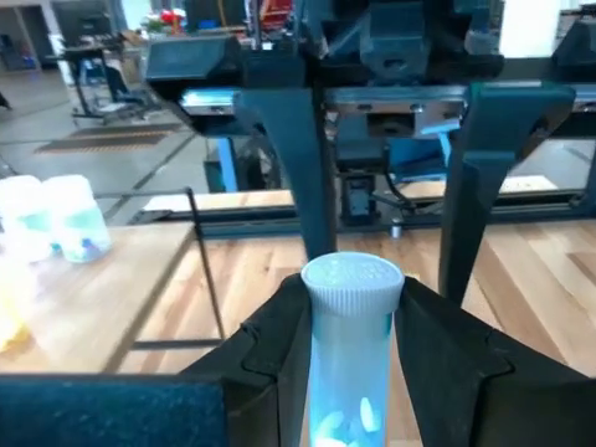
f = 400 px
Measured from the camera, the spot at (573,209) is 59 cm away.
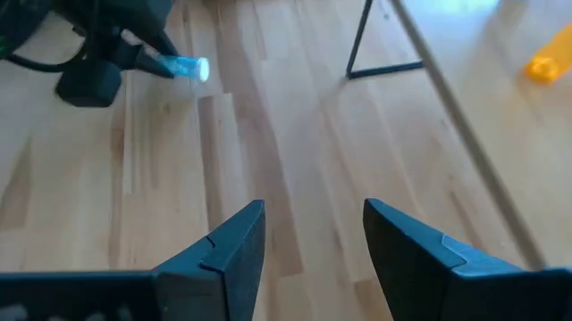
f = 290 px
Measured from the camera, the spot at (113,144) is 33 cm away.
